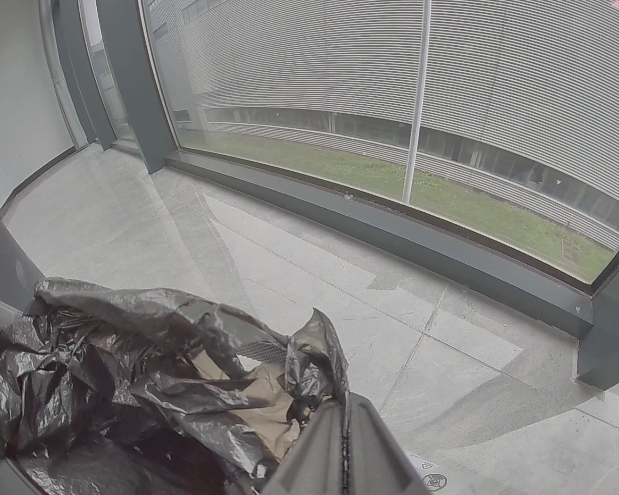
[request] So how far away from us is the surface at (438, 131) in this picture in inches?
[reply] 14.0 inches
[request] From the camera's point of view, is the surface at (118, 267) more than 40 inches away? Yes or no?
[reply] No
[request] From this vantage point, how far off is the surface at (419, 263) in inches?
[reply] 15.7 inches
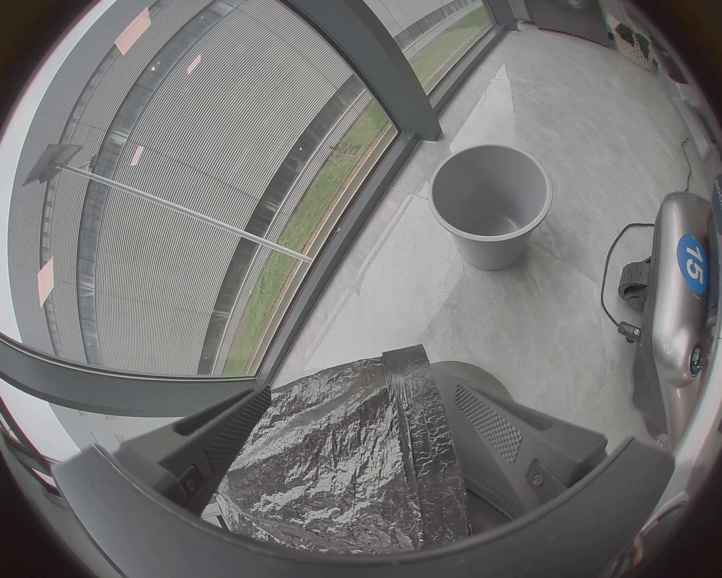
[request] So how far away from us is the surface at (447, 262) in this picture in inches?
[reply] 21.2 inches
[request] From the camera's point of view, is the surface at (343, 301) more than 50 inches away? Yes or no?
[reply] No
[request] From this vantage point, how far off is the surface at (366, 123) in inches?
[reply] 23.7 inches
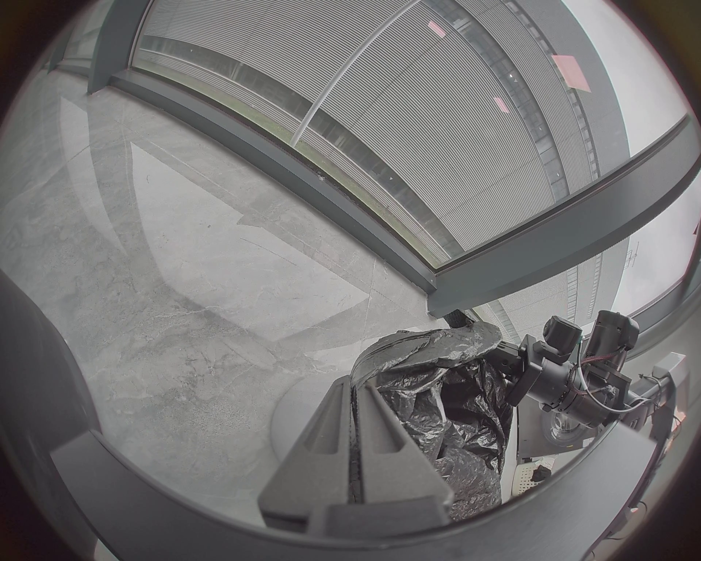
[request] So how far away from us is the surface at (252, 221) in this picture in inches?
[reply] 12.9 inches
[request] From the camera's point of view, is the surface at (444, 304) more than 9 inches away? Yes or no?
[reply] Yes
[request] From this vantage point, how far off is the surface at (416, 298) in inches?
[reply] 23.6 inches
